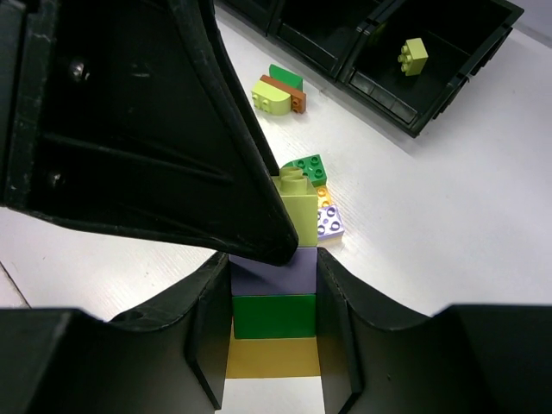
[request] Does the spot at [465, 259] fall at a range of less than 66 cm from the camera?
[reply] yes
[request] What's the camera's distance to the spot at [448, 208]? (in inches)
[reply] about 15.2 in
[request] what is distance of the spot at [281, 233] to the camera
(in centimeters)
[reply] about 11.5 cm
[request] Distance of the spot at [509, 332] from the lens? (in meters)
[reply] about 0.032 m
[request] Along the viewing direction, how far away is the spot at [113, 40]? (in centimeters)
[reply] about 8.3 cm
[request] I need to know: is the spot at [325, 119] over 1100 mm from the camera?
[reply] no
